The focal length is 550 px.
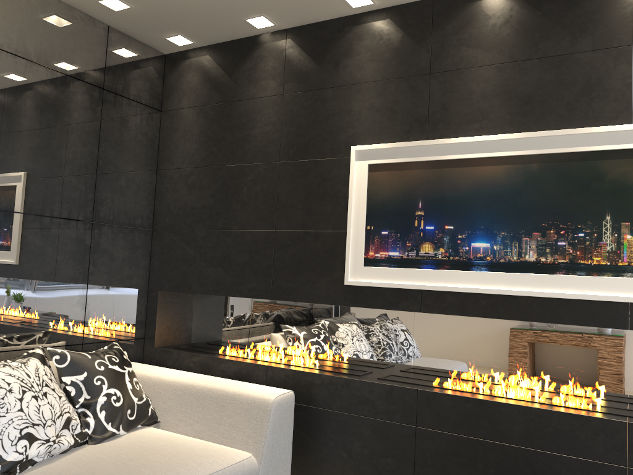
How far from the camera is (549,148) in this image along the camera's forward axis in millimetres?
2659

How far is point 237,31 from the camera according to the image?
3.62 metres

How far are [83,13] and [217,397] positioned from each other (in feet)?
8.22

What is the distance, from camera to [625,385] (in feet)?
9.02

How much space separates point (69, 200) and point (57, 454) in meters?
1.55

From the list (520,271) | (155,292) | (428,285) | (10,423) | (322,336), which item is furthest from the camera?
(155,292)

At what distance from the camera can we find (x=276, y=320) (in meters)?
3.82

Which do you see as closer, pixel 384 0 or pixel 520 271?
pixel 520 271

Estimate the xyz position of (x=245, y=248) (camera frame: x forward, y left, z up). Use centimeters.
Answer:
(354, 46, -7)

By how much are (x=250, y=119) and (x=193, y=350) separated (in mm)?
1635

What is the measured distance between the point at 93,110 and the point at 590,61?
2889 millimetres

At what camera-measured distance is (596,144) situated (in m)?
2.56

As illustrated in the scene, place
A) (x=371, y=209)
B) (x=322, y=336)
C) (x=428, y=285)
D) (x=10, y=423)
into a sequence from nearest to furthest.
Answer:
1. (x=10, y=423)
2. (x=428, y=285)
3. (x=371, y=209)
4. (x=322, y=336)

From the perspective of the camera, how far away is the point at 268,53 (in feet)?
11.8

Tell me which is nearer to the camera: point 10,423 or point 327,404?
point 10,423

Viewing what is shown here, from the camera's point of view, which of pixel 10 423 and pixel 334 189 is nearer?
pixel 10 423

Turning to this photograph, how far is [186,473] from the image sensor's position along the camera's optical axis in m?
2.41

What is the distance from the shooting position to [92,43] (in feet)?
11.5

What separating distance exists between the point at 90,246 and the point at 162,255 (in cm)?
53

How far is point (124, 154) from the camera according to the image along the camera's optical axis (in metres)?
3.74

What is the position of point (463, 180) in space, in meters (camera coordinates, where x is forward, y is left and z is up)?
(2.86, -0.77, 0.30)

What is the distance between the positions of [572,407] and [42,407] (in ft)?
8.02

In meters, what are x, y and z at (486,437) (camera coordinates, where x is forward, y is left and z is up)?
(2.70, -0.84, -0.99)
